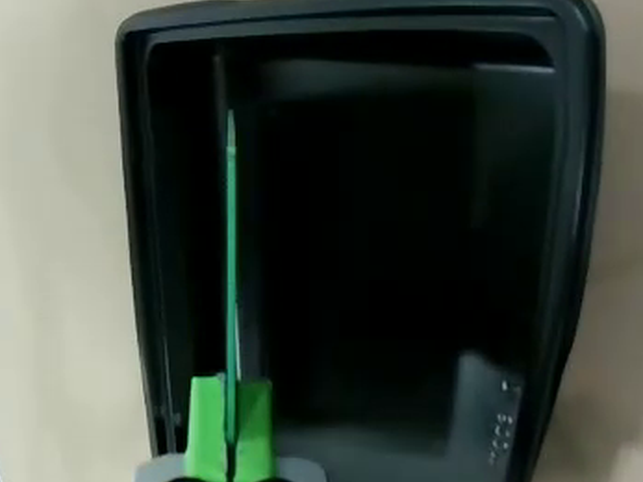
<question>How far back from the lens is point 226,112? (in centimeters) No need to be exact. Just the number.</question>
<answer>20</answer>
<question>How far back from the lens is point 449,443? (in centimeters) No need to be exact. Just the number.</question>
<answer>17</answer>
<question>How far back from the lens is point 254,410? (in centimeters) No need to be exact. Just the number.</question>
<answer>15</answer>
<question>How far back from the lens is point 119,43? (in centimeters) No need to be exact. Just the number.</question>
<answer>18</answer>
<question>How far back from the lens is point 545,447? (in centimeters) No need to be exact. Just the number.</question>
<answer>15</answer>
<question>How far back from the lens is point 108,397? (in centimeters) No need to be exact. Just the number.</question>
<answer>32</answer>
